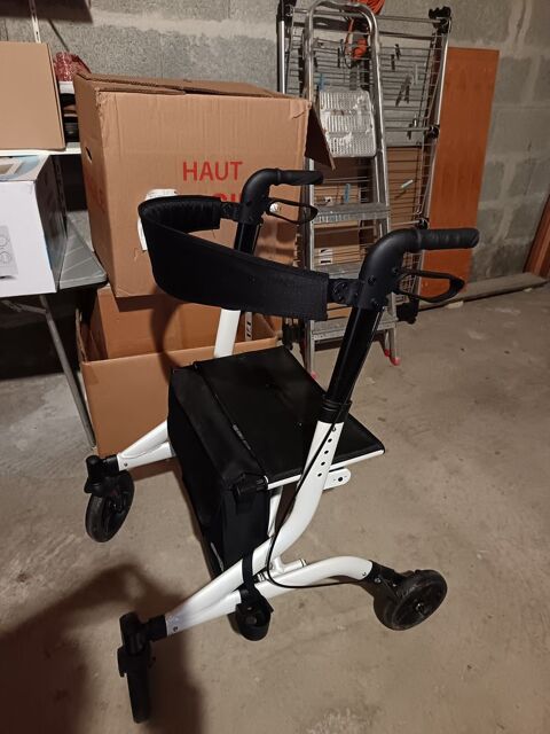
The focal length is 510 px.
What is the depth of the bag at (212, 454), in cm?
112.7
